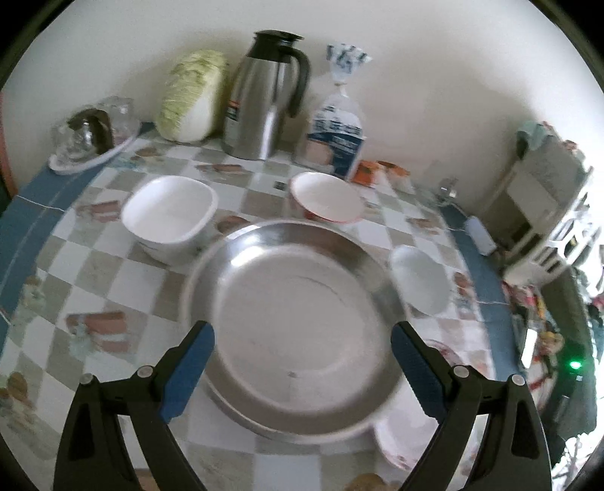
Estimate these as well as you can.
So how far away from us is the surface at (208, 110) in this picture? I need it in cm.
The surface at (208, 110) is at a depth of 36.7 centimetres.
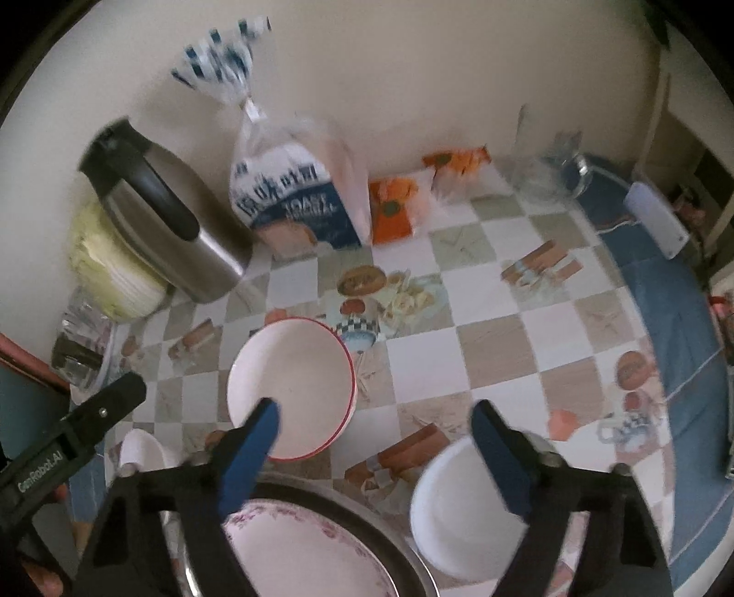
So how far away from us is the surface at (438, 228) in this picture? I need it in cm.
The surface at (438, 228) is at a depth of 31.2 centimetres.
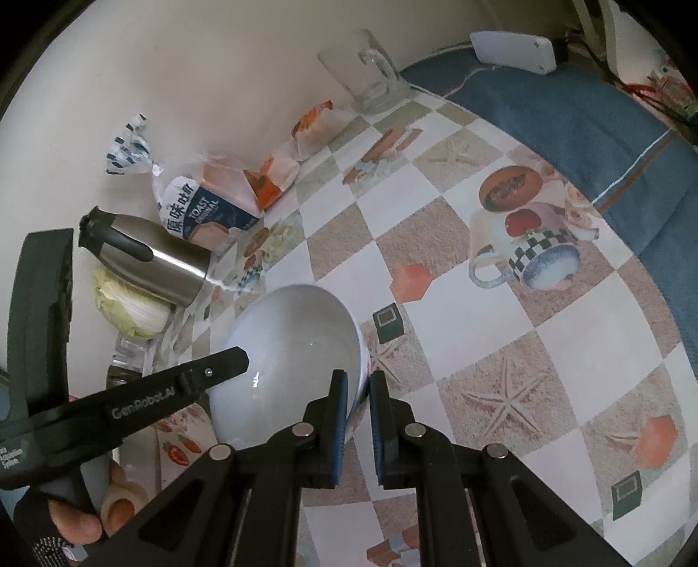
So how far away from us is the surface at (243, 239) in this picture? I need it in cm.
The surface at (243, 239) is at a depth of 38.0 centimetres.
